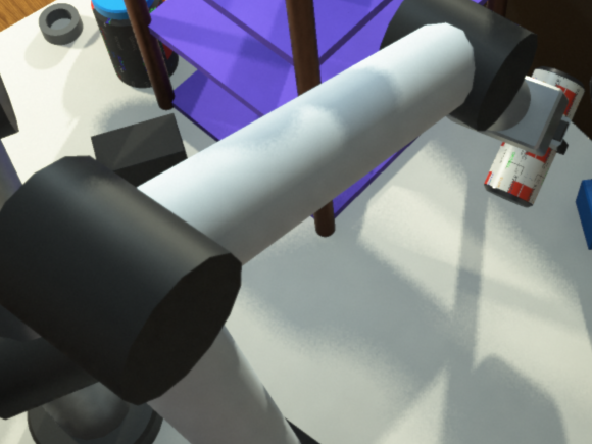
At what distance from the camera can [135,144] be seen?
3.731 ft

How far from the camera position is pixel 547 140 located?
2.988 feet

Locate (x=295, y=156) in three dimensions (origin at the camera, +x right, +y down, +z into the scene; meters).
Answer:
(0.000, -0.035, 0.564)

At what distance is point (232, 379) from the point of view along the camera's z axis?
610mm

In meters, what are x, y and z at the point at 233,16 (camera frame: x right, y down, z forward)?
(-0.055, -0.181, 0.937)

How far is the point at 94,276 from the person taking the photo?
451mm

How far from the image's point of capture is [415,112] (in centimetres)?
66.5

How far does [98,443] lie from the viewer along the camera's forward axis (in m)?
1.02

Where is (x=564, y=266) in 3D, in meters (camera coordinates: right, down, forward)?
(0.282, 0.047, 1.109)

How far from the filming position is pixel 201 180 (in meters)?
0.52

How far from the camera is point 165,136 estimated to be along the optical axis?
113.9 cm

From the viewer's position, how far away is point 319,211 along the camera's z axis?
109.9 cm
